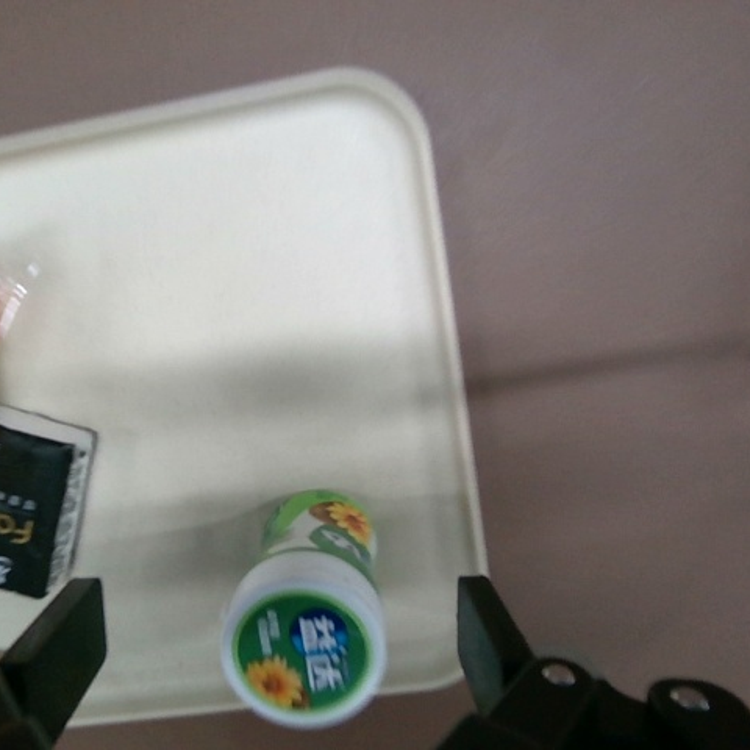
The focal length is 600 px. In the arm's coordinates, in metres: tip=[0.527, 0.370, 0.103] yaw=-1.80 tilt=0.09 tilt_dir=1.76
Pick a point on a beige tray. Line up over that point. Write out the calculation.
Beige tray: at (222, 280)
Spot straight below the gripper: (325, 452)
Gap right in the picture ≈ -0.042 m
Gap up in the picture ≈ 0.076 m
Picture right, in the arm's axes = (cos(yaw), sin(yaw)) = (cos(-1.80), sin(-1.80)) = (-0.227, -0.974)
Picture up, in the arm's axes = (-sin(yaw), cos(yaw)) = (0.974, -0.227)
Move = gap right × picture right + gap up × picture up = -0.042 × (-0.227, -0.974) + 0.076 × (0.974, -0.227) = (0.084, 0.024) m
New position = tip + move = (0.527, 0.370) + (0.084, 0.024) = (0.611, 0.394) m
Length of the move = √(0.084² + 0.024²) = 0.087 m
Lined up before moving (within 0.02 m)? 0.087 ≥ 0.02, so no
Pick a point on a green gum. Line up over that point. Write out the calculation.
Green gum: at (305, 630)
Spot straight below the gripper: (325, 452)
Gap right in the picture ≈ 0.000 m
Gap up in the picture ≈ -0.032 m
Picture right, in the arm's axes = (cos(yaw), sin(yaw)) = (cos(-1.80), sin(-1.80)) = (-0.227, -0.974)
Picture up, in the arm's axes = (-sin(yaw), cos(yaw)) = (0.974, -0.227)
Move = gap right × picture right + gap up × picture up = 0.000 × (-0.227, -0.974) + (-0.032) × (0.974, -0.227) = (-0.031, 0.007) m
New position = tip + move = (0.527, 0.370) + (-0.031, 0.007) = (0.496, 0.377) m
Length of the move = √((-0.031)² + 0.007²) = 0.032 m
Lined up before moving (within 0.02 m)? 0.032 ≥ 0.02, so no
